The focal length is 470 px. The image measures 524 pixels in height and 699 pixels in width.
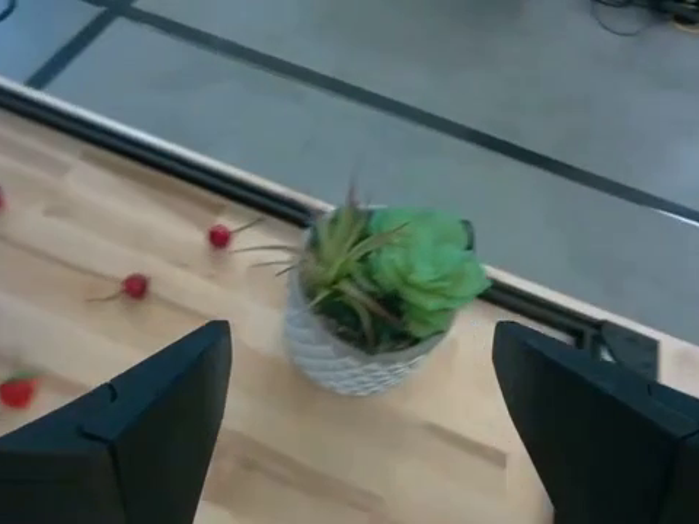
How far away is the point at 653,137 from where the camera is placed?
201.6 centimetres

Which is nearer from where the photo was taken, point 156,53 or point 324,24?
point 156,53

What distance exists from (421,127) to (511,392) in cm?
182.7

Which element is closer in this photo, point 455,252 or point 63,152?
point 455,252

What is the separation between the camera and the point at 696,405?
0.070 meters

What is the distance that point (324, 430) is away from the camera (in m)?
0.419

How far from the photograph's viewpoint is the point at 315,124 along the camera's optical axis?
5.721ft

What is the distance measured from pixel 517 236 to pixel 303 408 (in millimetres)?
1395

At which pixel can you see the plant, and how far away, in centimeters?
(376,297), 31.6 centimeters

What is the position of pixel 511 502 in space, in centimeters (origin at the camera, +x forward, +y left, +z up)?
(41.7, -14.1, -20.9)

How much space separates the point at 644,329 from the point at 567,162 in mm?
1535

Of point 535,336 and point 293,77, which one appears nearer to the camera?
point 535,336

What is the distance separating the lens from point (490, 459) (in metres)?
0.431

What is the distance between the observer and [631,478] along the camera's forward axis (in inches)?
2.76

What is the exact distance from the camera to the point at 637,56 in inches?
89.76

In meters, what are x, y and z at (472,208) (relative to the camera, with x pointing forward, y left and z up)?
(1.679, -0.428, 0.186)

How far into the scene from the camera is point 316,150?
1.681 metres

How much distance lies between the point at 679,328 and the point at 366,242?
1.669 meters
